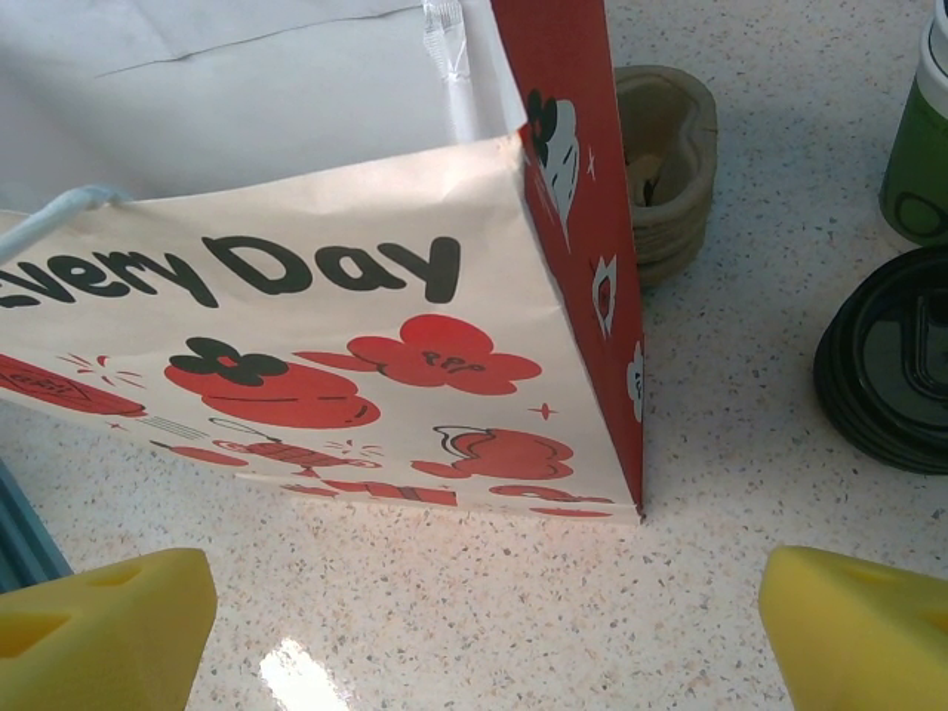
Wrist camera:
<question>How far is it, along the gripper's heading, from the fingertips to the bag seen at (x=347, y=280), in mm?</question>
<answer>The bag lies ahead of the gripper tips, along the gripper axis, by 23mm.</answer>
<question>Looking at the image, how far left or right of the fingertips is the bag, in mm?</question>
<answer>Lining my fingers up with the bag takes a sideways move of 23mm to the left.</answer>
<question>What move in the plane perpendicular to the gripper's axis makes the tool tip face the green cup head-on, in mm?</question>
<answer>To center the green cup on the tool axis, the gripper moves 209mm to the right and 20mm up.</answer>
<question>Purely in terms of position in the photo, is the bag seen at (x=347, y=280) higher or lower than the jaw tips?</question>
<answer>The bag seen at (x=347, y=280) is higher in the photo.</answer>
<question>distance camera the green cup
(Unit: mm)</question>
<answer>The estimated depth of the green cup from the camera is 277mm.</answer>
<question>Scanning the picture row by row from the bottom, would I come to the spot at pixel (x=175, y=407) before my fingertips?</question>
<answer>No.</answer>
